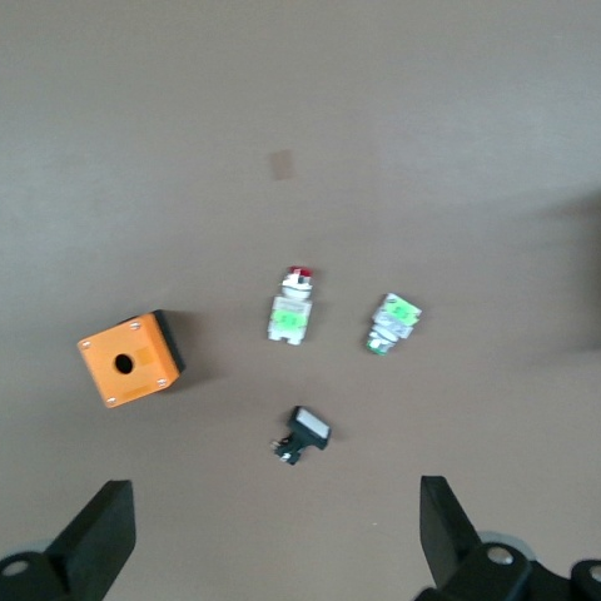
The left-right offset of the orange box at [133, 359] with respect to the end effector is 17.3 cm to the left.
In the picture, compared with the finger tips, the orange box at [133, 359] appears higher.
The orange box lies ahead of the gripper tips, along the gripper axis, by 33.3 cm.
